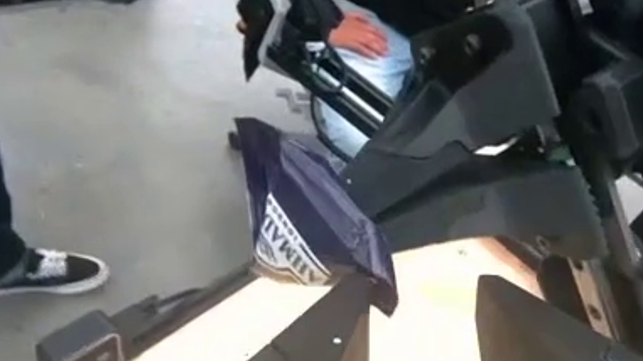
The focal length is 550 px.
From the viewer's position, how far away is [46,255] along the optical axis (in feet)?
4.40

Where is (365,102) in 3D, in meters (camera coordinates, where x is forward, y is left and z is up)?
(0.749, -0.062, 0.106)

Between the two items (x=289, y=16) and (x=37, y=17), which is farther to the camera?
(x=37, y=17)

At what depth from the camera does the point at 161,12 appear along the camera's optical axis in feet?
7.93

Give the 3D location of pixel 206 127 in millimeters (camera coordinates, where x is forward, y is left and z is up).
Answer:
(1942, 387, 181)

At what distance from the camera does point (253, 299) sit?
1.628 feet

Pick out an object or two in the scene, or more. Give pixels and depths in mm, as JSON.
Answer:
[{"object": "packet", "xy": [307, 226], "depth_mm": 122}]

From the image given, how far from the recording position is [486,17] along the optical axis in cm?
13.5

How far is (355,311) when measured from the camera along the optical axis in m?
0.09

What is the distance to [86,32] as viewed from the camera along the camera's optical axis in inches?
85.61

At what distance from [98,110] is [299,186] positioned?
74.77 inches

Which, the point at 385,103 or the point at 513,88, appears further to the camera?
the point at 385,103

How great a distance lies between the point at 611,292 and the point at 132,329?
0.35 m

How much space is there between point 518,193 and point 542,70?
33 mm

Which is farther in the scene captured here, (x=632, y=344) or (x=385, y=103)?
(x=385, y=103)

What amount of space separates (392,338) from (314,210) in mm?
409

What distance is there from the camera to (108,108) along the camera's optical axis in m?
1.89

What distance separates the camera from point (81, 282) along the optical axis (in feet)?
4.44
